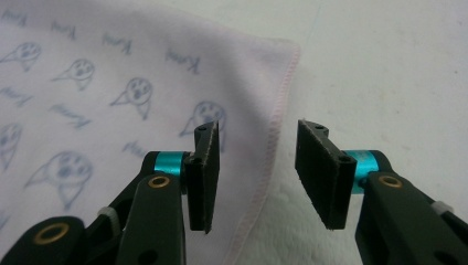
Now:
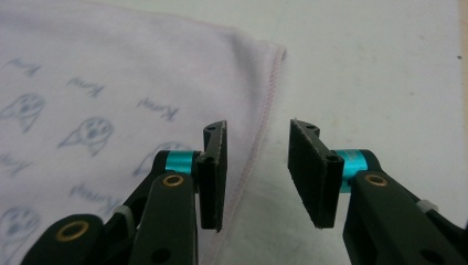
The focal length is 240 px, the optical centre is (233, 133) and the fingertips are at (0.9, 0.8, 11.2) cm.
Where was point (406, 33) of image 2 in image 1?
[444, 19]
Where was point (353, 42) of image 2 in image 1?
[393, 27]
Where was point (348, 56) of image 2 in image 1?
[388, 39]
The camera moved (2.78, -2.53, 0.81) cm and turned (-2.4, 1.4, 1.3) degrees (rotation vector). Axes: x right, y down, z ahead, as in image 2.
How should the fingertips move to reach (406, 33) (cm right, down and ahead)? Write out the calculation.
Match in image 1: (444, 19)
Lens distortion: small
With the camera's turn undone = (444, 19) rotated by (2.4, -1.4, -1.3) degrees = (435, 4)
Shift in x = 435 - 406 = 29 px
Pixels from centre = 435 - 233 = 202 px
Depth = (focal length × move right - pixels from centre × move ahead) / shift = (240 × 2.78 - 202 × 0.81) / 29 = (667.2 - 163.62) / 29 = 503.58 / 29 = 17.4 cm
Right of the camera = (x - centre x) × depth / focal length = (406 - 233) × 17.4 / 240 = 12.5 cm
Down from the camera = (y - centre y) × depth / focal length = (33 - 133) × 17.4 / 240 = -7.2 cm
Offset = (right, down, depth) - fingertips = (12.5, -7.2, 17.4) - (0.9, 0.8, 11.2) = (11.6, -8.0, 6.2) cm
Between the fingers? no
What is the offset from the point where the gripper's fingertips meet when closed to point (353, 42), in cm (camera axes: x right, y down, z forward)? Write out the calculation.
Match in image 1: (393, 27)
Lens distortion: small
With the camera's turn undone = (393, 27) rotated by (2.4, -1.4, -1.3) degrees = (385, 13)
Shift in x = 385 - 353 = 32 px
Pixels from centre = 385 - 233 = 152 px
Depth = (focal length × move right - pixels from centre × move ahead) / shift = (240 × 2.78 - 152 × 0.81) / 32 = (667.2 - 123.12) / 32 = 544.08 / 32 = 17.0 cm
Right of the camera = (x - centre x) × depth / focal length = (353 - 233) × 17.0 / 240 = 8.5 cm
Down from the camera = (y - centre y) × depth / focal length = (42 - 133) × 17.0 / 240 = -6.4 cm
Offset = (right, down, depth) - fingertips = (8.5, -6.4, 17.0) - (0.9, 0.8, 11.2) = (7.6, -7.2, 5.8) cm
Between the fingers? no
